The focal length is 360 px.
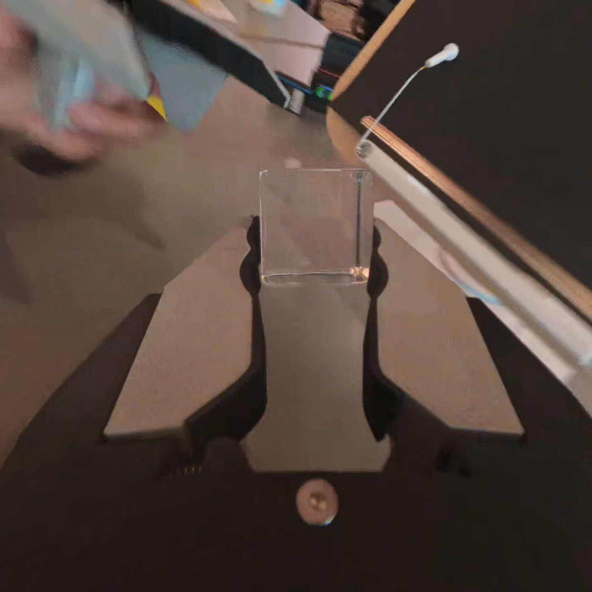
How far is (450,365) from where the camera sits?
75mm

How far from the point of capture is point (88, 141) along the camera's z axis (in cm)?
20.7

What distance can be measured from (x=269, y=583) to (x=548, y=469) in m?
0.04

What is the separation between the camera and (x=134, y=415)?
0.07 meters

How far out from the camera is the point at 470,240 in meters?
0.21

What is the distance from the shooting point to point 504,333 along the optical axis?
3.21 inches

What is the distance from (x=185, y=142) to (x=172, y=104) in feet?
0.55

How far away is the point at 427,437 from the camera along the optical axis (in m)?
0.07

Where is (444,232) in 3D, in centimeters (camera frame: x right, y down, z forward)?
(9.3, -4.1, 21.6)

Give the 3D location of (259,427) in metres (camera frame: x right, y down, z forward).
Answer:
(-0.019, 0.069, 0.208)

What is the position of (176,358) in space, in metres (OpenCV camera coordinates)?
(-0.025, 0.012, 0.079)

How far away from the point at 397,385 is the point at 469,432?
0.01 meters

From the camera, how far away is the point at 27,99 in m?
0.19

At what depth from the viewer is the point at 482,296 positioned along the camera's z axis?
1.051 ft

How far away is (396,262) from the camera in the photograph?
4.10 inches

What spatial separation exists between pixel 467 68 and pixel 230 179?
0.708 feet
